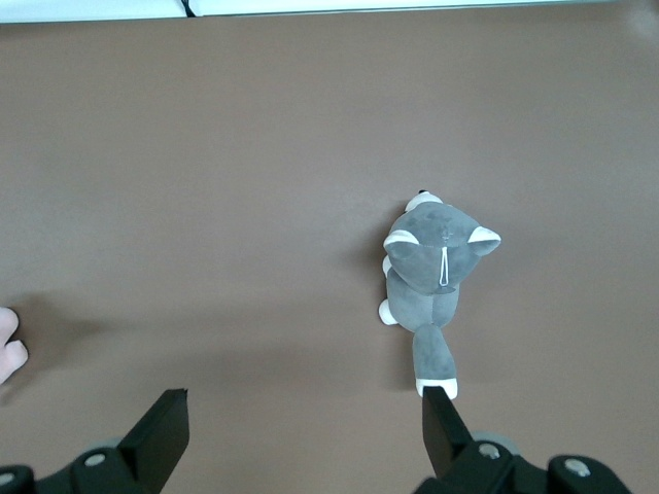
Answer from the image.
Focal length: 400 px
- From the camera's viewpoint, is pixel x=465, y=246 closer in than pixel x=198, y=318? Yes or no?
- yes
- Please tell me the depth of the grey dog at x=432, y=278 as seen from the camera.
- It's roughly 0.483 m from the lens.
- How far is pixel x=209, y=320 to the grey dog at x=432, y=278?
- Roughly 0.345 m.
